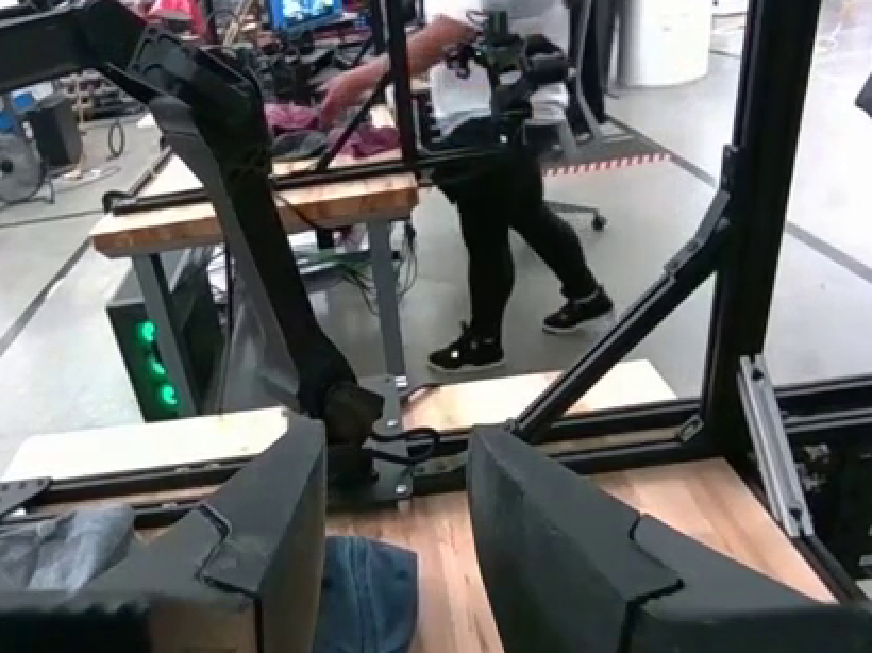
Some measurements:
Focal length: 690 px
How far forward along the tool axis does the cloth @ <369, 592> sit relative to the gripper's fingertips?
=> Around 32.8 centimetres to go.
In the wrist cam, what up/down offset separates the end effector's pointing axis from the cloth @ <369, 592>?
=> Go 29.7 centimetres down.
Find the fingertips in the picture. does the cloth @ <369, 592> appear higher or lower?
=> In the picture, the cloth @ <369, 592> appears lower than the fingertips.
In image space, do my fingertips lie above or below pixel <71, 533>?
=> The fingertips appear above pixel <71, 533> in the photo.
